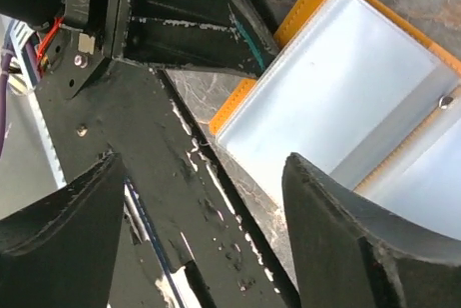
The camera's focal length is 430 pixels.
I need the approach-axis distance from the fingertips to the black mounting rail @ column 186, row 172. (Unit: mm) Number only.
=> 57
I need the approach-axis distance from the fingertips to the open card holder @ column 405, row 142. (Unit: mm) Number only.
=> 28
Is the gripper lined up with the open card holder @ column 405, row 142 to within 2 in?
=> Nope
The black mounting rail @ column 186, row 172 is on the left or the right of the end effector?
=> left
